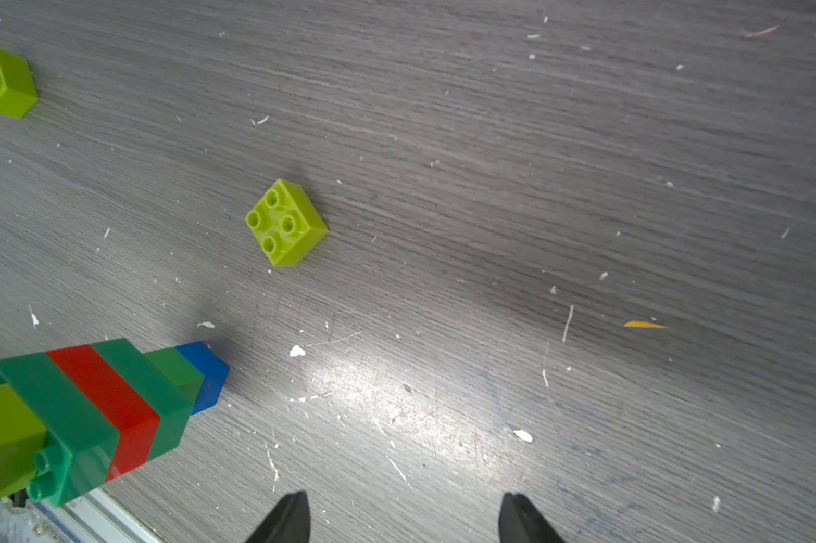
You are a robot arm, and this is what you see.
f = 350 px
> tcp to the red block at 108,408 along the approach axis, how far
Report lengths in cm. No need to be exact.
7 cm.
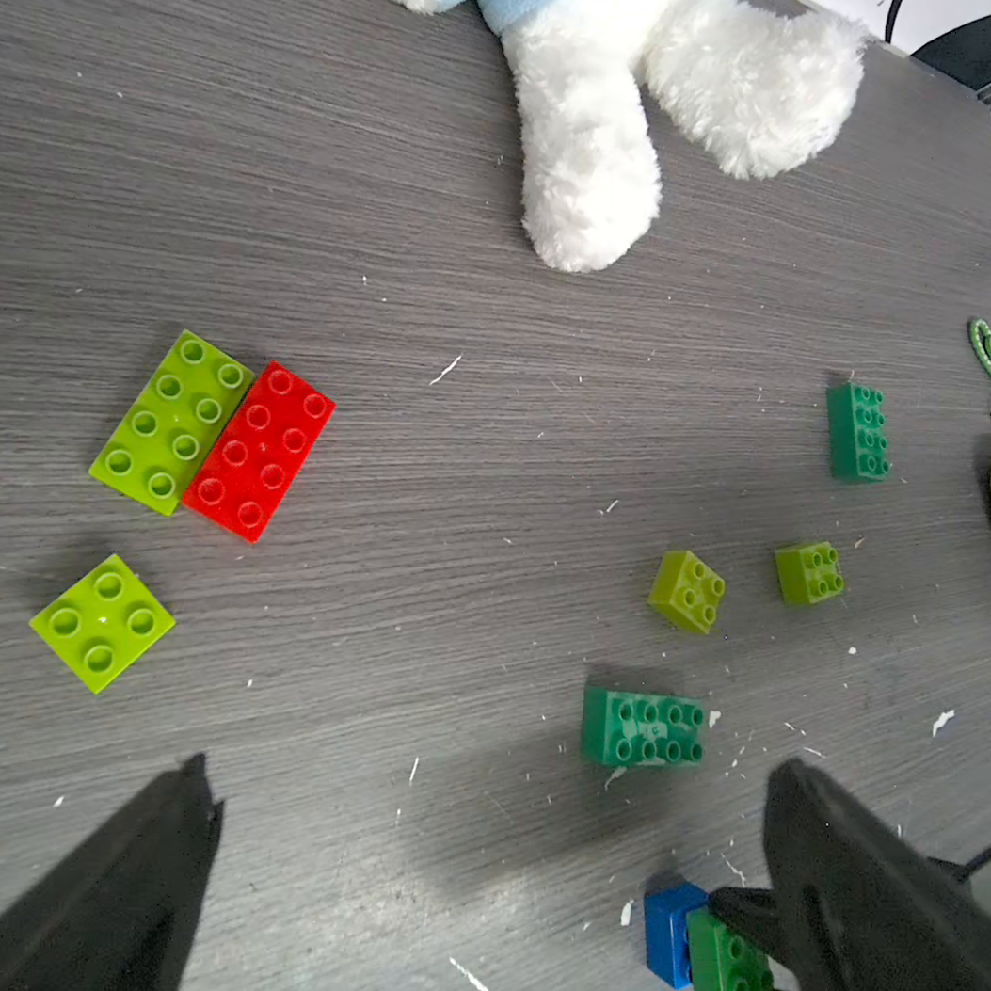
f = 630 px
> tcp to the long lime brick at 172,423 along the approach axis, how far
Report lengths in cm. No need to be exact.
16 cm.
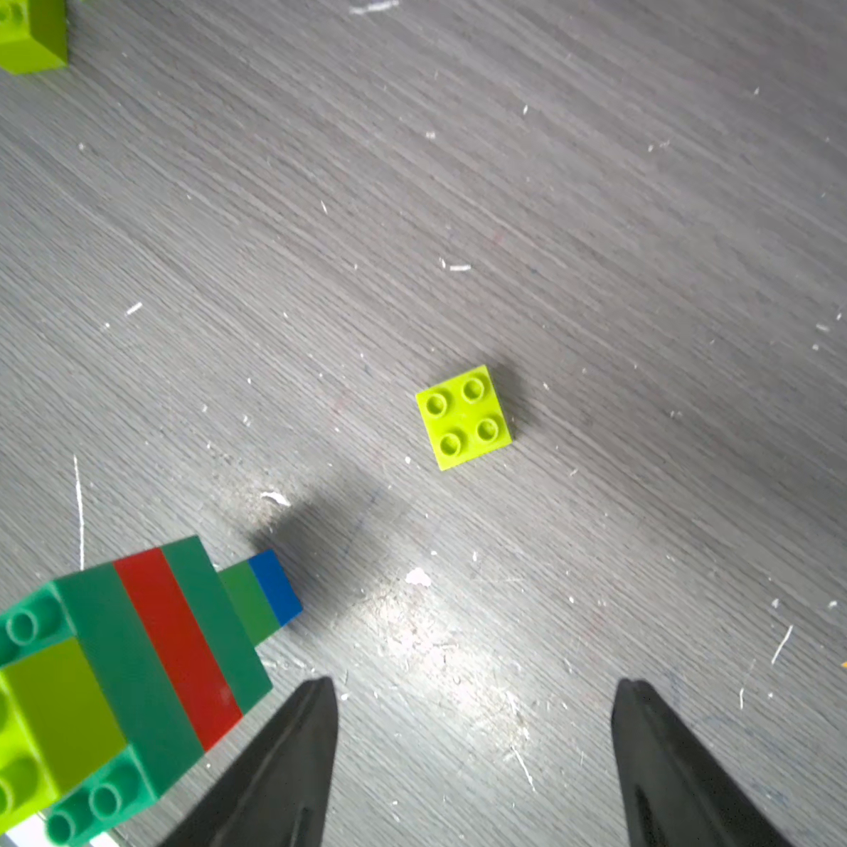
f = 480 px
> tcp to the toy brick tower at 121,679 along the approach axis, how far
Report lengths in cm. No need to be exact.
3 cm.
